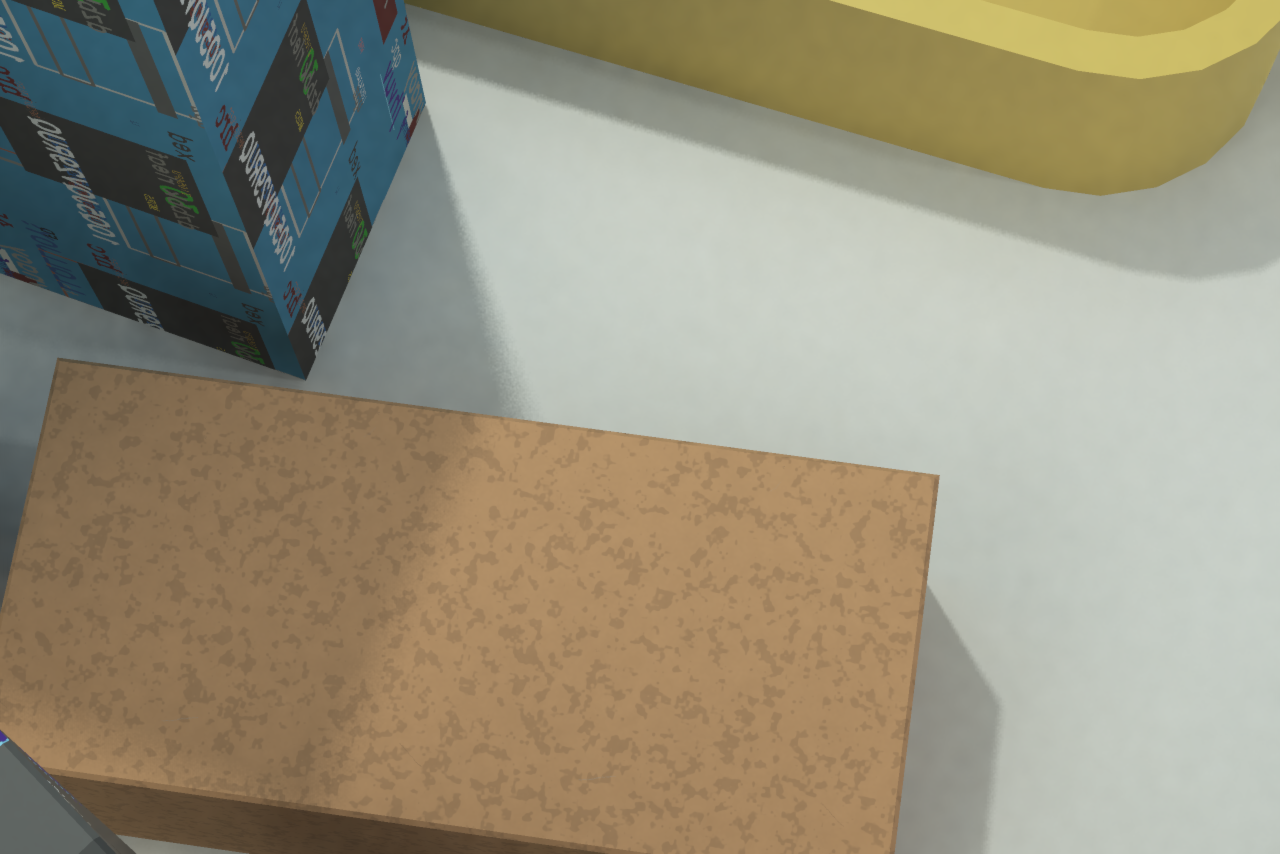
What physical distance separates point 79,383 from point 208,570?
0.128 ft

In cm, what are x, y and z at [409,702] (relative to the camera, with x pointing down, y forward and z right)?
(4.3, 44.8, -3.6)

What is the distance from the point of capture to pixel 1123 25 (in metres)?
0.539

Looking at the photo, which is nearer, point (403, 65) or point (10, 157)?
point (10, 157)

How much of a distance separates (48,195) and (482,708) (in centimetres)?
11.4

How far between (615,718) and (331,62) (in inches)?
4.62

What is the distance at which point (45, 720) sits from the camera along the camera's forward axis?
1.469 feet

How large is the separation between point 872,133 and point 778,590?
0.383 feet

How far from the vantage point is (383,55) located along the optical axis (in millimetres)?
498

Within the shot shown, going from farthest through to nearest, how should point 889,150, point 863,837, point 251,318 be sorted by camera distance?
point 889,150 > point 251,318 > point 863,837

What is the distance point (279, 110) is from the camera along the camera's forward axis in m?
0.449

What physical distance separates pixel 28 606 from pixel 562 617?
0.279 ft

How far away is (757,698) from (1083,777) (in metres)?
0.080

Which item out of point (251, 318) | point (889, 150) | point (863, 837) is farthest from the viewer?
point (889, 150)

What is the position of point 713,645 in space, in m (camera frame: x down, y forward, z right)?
(0.034, 0.449, 0.012)

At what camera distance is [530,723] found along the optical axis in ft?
1.464

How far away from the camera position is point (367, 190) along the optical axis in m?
0.519

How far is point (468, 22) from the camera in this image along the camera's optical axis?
1.789ft

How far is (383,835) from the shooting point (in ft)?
1.494

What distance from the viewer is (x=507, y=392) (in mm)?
522

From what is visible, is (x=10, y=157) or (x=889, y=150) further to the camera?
(x=889, y=150)

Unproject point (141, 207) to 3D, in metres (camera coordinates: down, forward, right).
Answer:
(-0.035, 0.462, -0.081)
